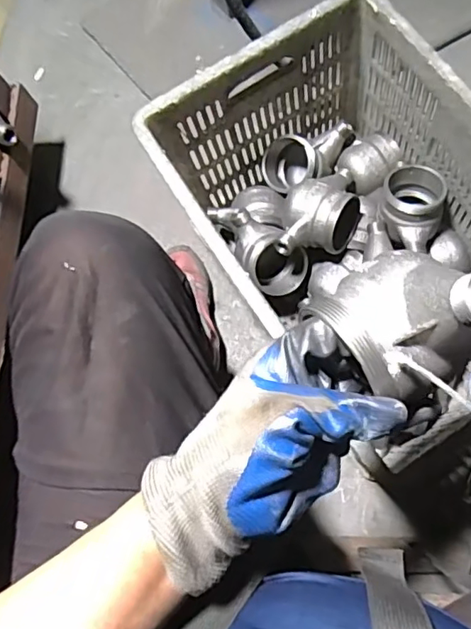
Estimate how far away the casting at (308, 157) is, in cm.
78.6
